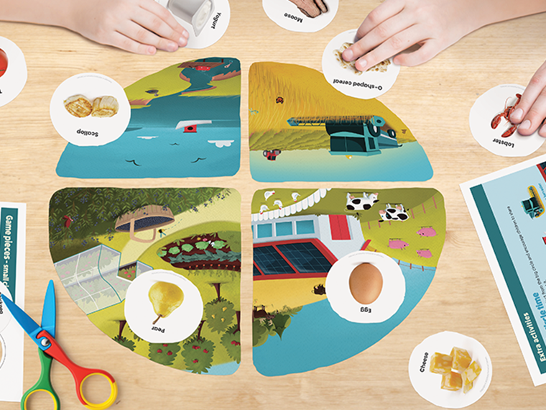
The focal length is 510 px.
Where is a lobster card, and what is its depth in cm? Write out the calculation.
Location: (500, 124)
Opposite edges: (485, 93), (519, 156)
Span in pixels = √((519 - 485)² + (156 - 93)²) = 72 px
Physical span ≈ 7.8 cm
Distance from the camera = focal length × physical span / span in pixels = 510 × 7.8 / 72 = 55.2 cm
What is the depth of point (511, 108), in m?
0.56
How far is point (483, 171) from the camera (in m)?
0.54
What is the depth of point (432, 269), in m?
0.51
